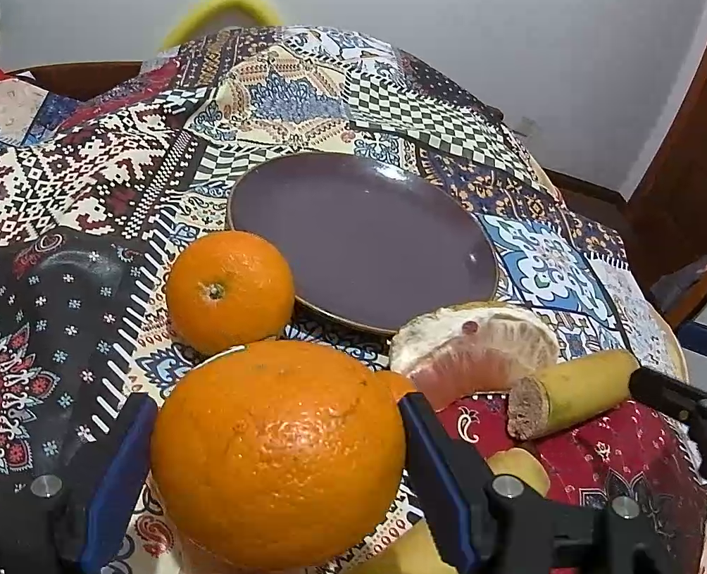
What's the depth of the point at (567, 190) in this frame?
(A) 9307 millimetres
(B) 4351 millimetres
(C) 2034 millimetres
(C) 2034 millimetres
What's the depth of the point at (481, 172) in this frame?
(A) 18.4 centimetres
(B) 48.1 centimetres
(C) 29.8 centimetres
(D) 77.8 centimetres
(B) 48.1 centimetres
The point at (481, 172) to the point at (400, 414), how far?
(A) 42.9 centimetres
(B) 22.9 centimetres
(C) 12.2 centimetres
(A) 42.9 centimetres
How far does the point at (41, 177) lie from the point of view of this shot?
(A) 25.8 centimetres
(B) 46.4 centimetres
(A) 25.8 centimetres
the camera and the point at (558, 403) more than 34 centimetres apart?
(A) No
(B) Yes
(A) No
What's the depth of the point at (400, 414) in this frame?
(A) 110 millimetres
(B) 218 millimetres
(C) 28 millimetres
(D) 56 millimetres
(A) 110 millimetres
